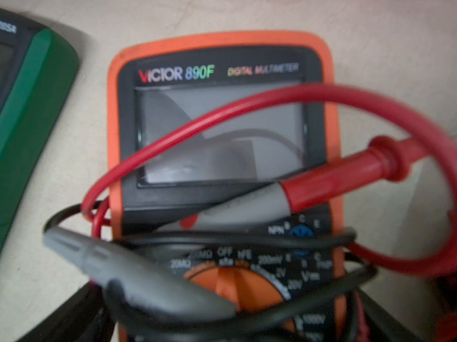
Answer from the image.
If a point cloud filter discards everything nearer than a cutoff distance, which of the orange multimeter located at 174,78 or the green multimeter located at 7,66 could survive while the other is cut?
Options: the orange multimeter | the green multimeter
the green multimeter

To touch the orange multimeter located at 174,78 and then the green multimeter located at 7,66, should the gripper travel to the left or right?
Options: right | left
left

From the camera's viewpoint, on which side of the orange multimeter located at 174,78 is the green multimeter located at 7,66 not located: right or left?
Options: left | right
right

